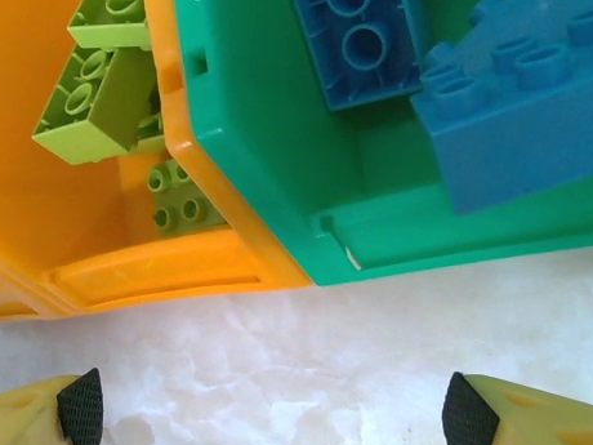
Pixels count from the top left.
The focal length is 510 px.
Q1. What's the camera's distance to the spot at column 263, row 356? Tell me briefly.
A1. Estimated at 20.3cm.

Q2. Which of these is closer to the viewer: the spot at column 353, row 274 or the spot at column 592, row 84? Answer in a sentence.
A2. The spot at column 592, row 84 is in front.

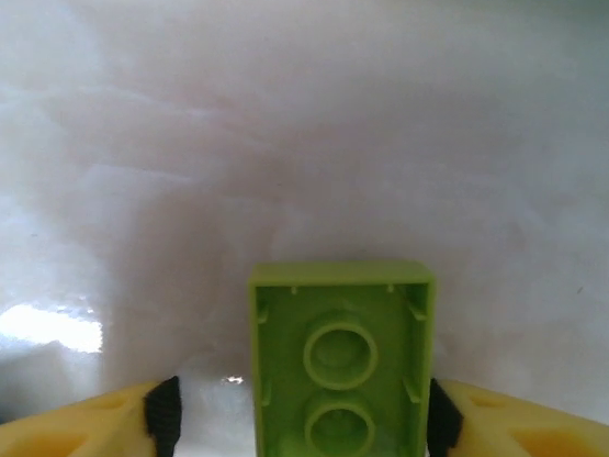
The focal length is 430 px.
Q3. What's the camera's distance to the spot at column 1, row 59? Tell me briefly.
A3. Estimated at 7.6cm.

